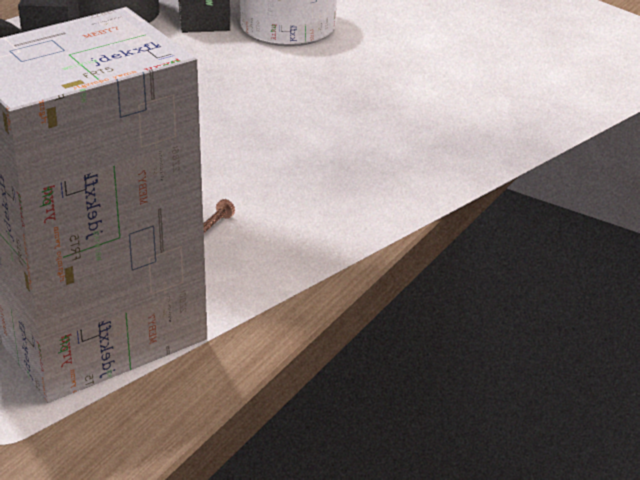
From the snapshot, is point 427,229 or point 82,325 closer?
point 82,325

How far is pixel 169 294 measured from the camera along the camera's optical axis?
63.7 cm

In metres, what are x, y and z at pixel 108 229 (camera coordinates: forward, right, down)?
(0.595, -0.099, -0.005)

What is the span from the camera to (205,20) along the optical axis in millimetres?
976

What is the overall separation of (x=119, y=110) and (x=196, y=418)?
156 millimetres

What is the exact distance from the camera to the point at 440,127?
2.836ft

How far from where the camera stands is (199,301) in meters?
0.652

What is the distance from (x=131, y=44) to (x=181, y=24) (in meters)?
0.395

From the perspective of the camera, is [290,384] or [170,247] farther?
[290,384]

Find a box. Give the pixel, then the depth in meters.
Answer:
[99, 201], 0.584 meters

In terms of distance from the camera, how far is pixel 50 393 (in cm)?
62.2

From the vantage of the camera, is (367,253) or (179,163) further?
(367,253)

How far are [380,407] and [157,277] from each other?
4.402 ft

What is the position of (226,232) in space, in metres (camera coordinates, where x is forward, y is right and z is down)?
(0.754, -0.055, -0.004)

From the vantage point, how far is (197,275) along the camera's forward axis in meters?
0.642

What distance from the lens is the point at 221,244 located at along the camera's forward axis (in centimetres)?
74.3

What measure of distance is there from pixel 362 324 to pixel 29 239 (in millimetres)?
222

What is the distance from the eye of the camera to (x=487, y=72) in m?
0.935
